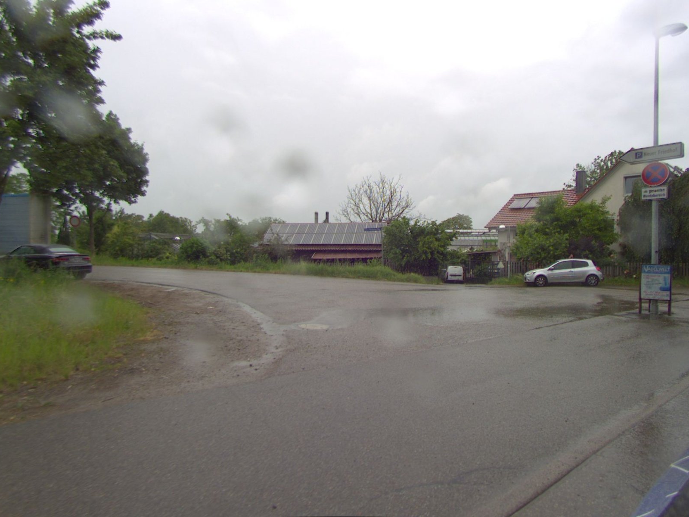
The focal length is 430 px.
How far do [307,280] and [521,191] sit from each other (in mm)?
28712

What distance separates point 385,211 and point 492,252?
11.5 m

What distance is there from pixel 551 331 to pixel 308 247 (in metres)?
25.9

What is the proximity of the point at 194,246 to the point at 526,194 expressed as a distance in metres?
28.9

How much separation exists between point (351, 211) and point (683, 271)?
958 inches

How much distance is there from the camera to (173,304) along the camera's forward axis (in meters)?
10.9

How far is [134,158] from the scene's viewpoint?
2869 centimetres

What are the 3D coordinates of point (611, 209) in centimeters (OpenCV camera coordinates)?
(1858, -330, 2992)

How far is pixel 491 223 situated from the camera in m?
36.4

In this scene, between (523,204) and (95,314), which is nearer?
(95,314)

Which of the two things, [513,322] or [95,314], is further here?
[513,322]

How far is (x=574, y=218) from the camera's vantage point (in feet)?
94.0

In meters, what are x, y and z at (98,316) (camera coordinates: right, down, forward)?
(-3.94, 0.90, 6.83)

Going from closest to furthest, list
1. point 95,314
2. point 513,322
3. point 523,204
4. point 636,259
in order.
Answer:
1. point 95,314
2. point 513,322
3. point 636,259
4. point 523,204

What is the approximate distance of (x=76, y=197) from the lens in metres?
27.3

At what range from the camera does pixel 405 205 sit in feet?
125

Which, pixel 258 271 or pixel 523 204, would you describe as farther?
pixel 523 204

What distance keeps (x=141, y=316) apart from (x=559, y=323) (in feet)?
28.0

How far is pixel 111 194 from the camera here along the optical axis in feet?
90.9

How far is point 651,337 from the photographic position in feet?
24.7

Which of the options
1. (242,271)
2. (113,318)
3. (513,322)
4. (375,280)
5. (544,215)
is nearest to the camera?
(113,318)

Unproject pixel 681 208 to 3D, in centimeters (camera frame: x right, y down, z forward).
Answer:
(1870, -266, 2388)

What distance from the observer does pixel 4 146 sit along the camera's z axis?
1180 centimetres
